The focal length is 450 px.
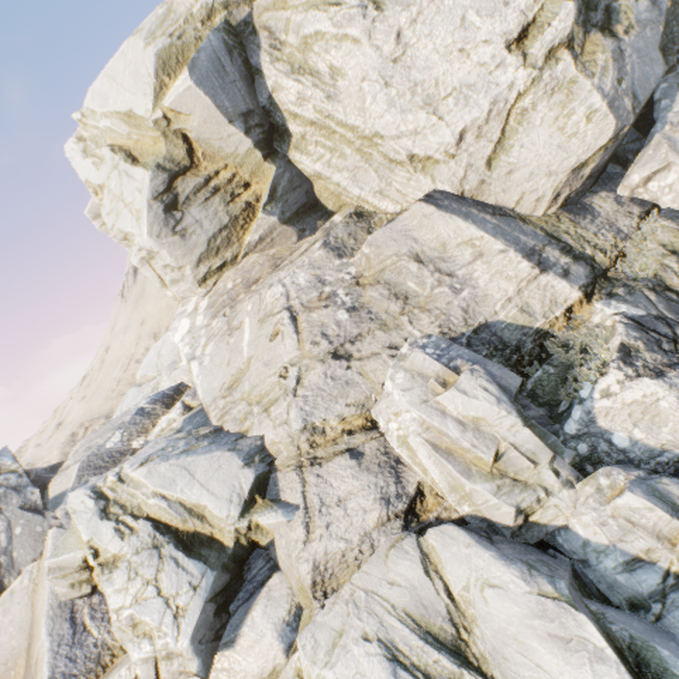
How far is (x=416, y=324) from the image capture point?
11.2m

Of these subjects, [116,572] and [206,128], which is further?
[206,128]

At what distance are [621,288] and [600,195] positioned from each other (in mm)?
3670

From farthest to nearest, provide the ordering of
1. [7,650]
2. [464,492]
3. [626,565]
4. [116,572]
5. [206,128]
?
[206,128] → [7,650] → [116,572] → [464,492] → [626,565]

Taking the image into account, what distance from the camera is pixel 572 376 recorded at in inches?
356

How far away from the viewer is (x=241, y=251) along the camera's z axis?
1665 centimetres

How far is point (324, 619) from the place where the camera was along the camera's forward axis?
7746mm

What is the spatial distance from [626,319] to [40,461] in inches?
1623

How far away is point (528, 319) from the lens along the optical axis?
10.2 meters

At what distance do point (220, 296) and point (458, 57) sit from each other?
32.7ft

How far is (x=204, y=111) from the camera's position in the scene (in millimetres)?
14381

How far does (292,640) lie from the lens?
26.4ft

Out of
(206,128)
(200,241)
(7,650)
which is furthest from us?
(200,241)

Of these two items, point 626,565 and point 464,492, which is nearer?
point 626,565

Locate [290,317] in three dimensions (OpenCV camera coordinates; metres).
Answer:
(-1.32, -0.54, 12.66)

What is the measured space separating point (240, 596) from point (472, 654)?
16.3 feet

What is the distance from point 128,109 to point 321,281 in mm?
9302

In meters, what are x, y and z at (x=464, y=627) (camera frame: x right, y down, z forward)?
(1.95, 4.50, 6.54)

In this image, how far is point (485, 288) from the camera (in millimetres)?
10928

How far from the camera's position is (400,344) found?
36.0ft

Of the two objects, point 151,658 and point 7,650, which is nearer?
point 151,658

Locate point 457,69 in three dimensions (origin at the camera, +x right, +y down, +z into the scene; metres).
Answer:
(3.08, -6.91, 12.32)

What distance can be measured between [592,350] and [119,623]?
37.6ft
